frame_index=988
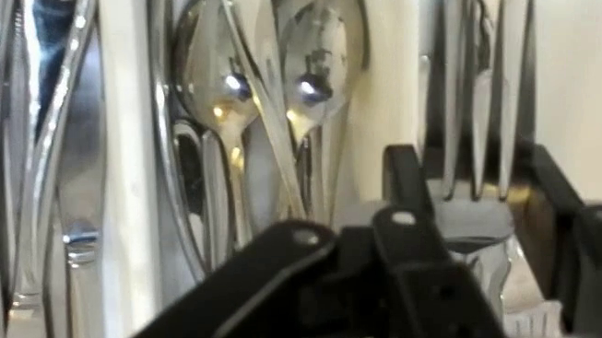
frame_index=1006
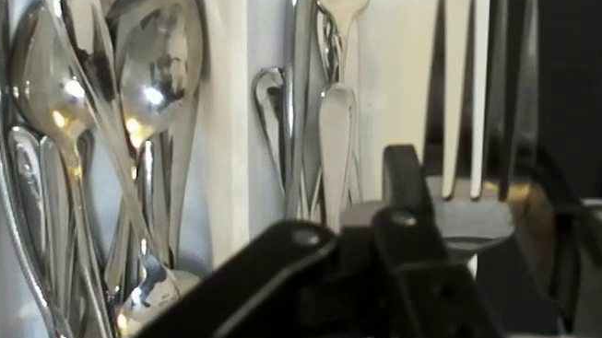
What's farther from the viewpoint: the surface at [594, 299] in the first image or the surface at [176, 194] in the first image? The surface at [176, 194] in the first image is further away.
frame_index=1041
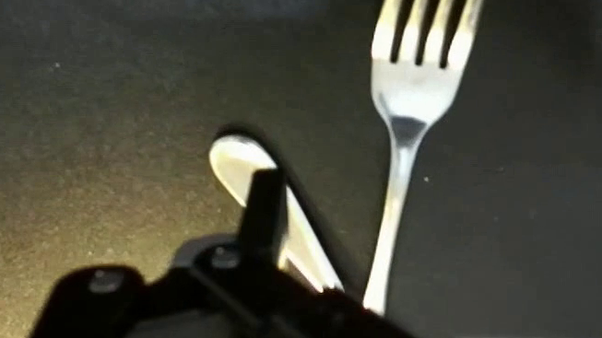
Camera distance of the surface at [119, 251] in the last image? Approximately 8.8 inches.
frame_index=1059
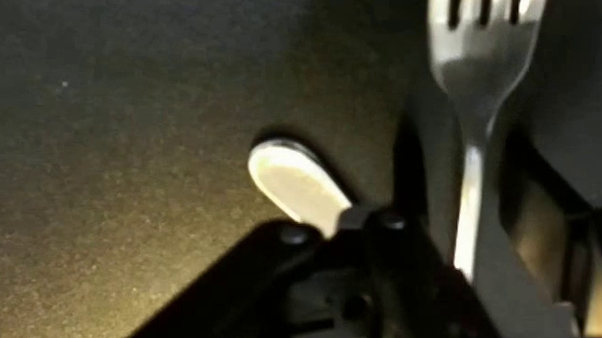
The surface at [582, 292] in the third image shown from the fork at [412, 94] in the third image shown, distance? I'd say 3.8 inches.
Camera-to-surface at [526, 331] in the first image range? 11.9 inches or so.
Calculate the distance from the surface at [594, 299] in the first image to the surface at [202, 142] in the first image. They're about 6.4 inches apart.
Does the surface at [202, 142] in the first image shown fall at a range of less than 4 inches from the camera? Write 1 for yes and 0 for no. 0
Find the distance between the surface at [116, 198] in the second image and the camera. Its depth is about 10.7 inches.
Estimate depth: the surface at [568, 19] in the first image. It's 10.6 inches away.
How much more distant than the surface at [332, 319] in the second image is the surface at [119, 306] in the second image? 6.0 inches, approximately.
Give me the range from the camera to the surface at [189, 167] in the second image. About 10.9 inches.
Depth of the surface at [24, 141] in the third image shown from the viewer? Maybe 7.9 inches.
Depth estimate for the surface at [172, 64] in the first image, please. The camera is 9.6 inches from the surface at [172, 64] in the first image.
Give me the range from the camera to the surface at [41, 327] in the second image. 10.7 inches, roughly.
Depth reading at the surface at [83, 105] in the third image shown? Roughly 7.6 inches.
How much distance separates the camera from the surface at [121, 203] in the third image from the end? 10.6 inches.
